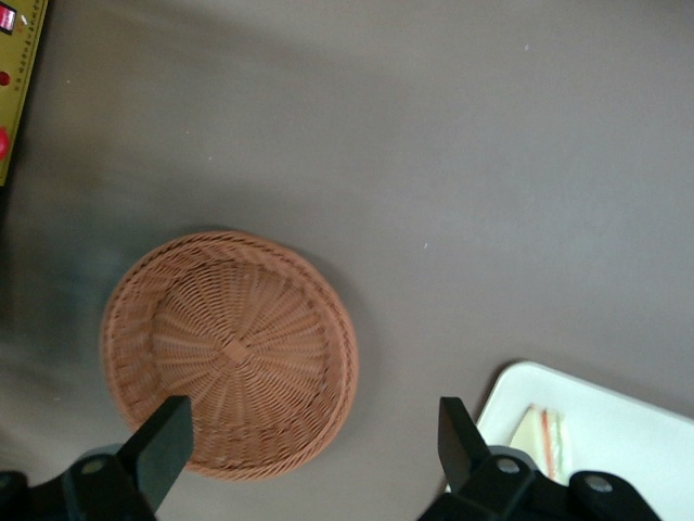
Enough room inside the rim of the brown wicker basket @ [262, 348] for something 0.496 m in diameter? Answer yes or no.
No.
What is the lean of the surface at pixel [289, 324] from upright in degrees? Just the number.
88
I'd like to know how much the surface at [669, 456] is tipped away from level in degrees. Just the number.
0
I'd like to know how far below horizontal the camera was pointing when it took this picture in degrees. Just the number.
80
